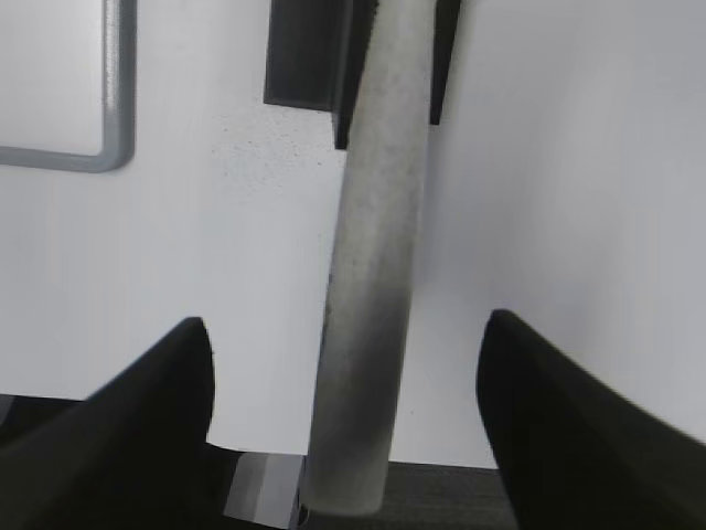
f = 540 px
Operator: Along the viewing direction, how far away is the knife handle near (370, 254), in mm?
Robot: 110 millimeters
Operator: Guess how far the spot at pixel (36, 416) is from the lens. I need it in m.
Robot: 0.278 meters
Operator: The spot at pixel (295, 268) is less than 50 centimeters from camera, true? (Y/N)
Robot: Y
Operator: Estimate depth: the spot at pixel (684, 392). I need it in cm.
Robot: 29.8 centimeters
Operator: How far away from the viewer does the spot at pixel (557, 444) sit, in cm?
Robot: 8.6 centimeters
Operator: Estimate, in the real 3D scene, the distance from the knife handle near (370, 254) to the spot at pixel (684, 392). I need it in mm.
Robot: 270 millimeters
